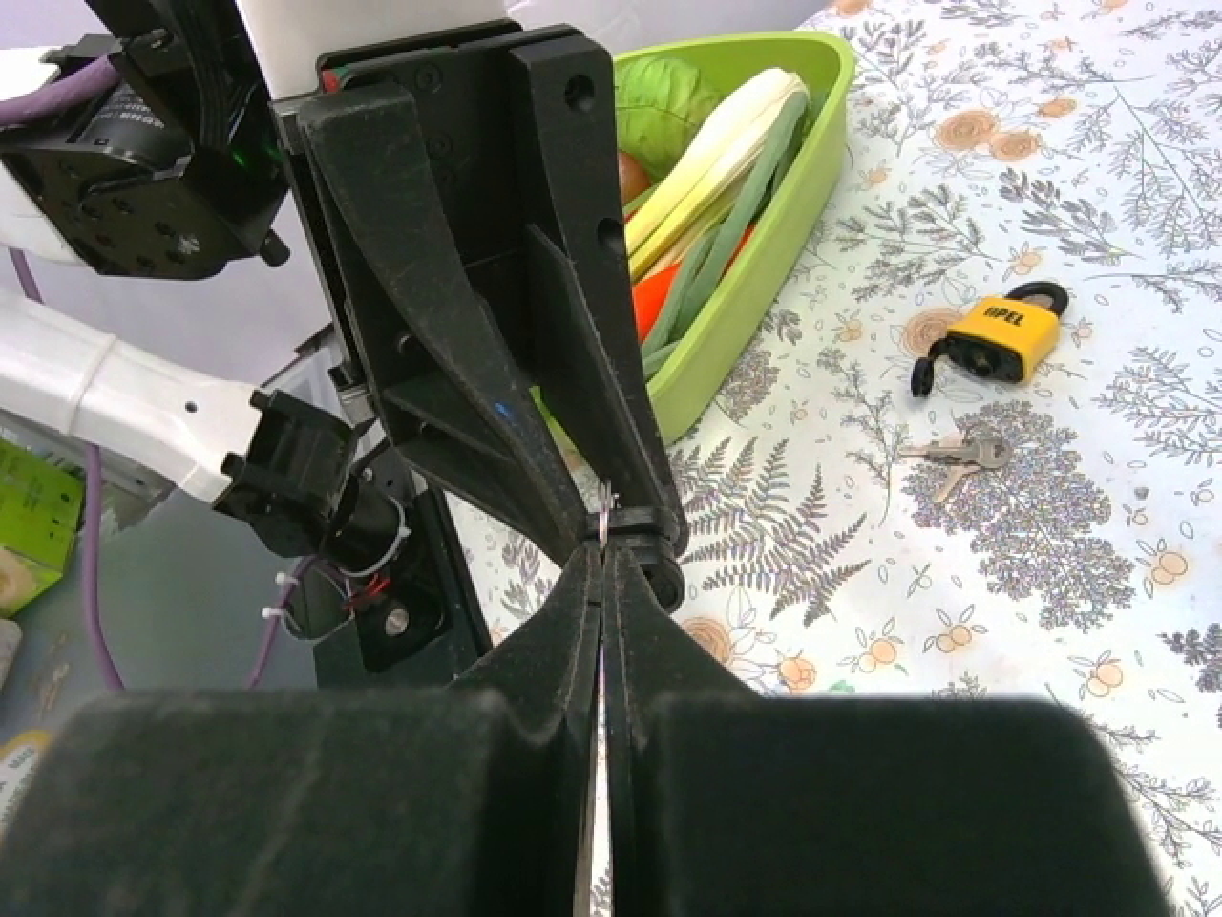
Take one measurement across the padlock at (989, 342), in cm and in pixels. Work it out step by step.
True size ≈ 4.4 cm
Edge pixels: (983, 301), (995, 378)
Size in pixels = √((995 - 983)² + (378 - 301)²) = 78 px
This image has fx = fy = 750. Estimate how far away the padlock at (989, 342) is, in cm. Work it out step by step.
Distance = focal length × true size / size in pixels = 750 × 4.4 / 78 = 42.3 cm
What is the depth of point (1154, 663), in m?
0.318
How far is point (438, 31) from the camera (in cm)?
16.5
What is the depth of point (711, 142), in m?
0.507
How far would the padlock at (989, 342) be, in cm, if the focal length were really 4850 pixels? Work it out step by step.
Distance = focal length × true size / size in pixels = 4850 × 4.4 / 78 = 273.6 cm
